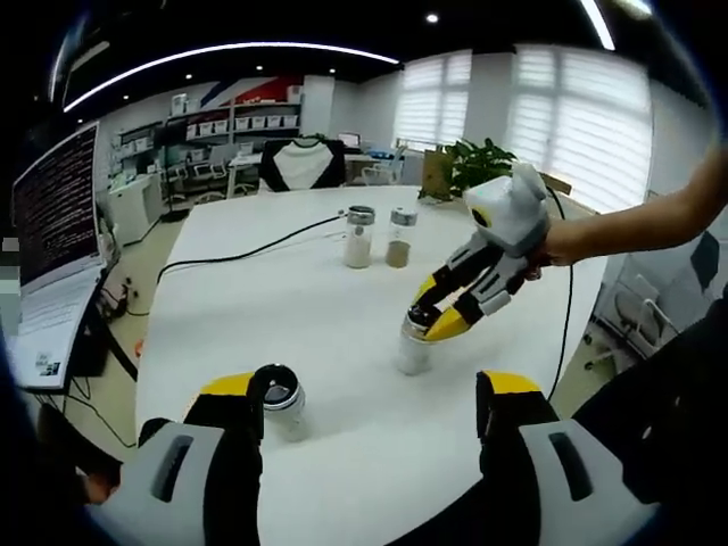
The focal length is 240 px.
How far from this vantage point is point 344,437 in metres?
0.211

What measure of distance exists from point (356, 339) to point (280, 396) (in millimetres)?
187

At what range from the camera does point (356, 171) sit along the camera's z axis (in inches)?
118.68

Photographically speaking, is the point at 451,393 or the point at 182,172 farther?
the point at 182,172

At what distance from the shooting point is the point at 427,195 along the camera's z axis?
1.124m

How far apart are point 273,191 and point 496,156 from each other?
3.653 ft

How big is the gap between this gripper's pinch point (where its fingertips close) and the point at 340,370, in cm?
18.7

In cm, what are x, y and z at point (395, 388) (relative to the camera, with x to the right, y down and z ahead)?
(2.9, 14.6, 27.4)

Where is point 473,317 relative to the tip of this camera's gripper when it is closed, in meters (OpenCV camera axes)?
(0.104, -0.004, 0.097)

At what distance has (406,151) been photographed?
2.980 m

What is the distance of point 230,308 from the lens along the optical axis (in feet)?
1.173

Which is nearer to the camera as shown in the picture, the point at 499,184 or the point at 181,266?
the point at 499,184

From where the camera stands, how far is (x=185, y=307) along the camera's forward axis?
13.23 inches

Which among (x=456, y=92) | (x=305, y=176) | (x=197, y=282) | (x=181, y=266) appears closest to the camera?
(x=197, y=282)

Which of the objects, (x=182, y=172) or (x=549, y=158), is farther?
(x=182, y=172)

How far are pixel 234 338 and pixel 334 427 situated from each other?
19.8 centimetres

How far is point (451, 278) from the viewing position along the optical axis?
0.911ft

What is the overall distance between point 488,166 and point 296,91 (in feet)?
15.359

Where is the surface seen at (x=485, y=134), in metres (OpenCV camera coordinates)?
(1.396, -1.690, 2.372)

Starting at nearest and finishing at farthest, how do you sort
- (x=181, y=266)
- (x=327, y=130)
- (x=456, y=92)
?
1. (x=181, y=266)
2. (x=456, y=92)
3. (x=327, y=130)

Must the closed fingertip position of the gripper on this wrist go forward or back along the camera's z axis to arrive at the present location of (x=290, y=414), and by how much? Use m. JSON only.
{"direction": "forward", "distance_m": 0.041}

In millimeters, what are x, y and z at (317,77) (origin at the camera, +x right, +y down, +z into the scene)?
(-1133, -4052, 3706)

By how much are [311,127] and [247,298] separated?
493.0 centimetres

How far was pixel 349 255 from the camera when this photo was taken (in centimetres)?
50.0

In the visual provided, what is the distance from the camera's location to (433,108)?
2.934 m

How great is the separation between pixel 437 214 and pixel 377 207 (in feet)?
0.820

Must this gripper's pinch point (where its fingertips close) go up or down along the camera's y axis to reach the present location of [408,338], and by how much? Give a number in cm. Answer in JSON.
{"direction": "down", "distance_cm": 2.5}
